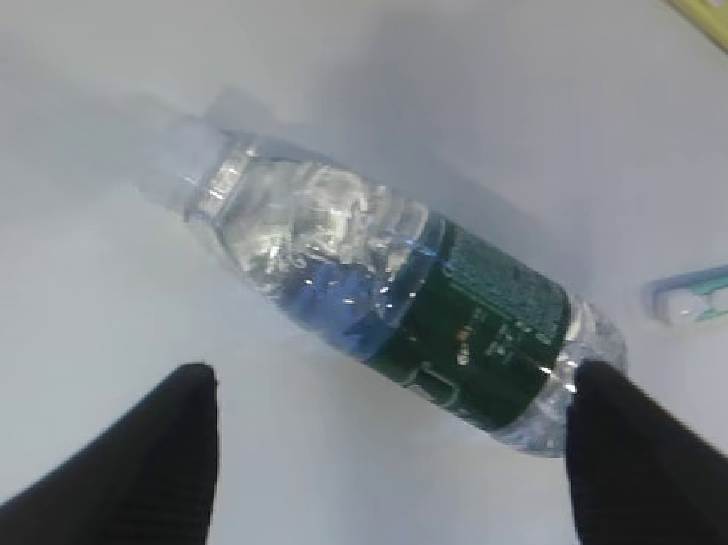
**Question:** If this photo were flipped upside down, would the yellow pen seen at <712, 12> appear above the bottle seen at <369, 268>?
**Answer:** No

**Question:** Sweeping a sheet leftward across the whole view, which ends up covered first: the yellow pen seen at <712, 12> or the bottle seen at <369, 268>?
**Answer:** The yellow pen

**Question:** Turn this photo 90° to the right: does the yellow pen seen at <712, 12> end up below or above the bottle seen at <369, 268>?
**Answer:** Below

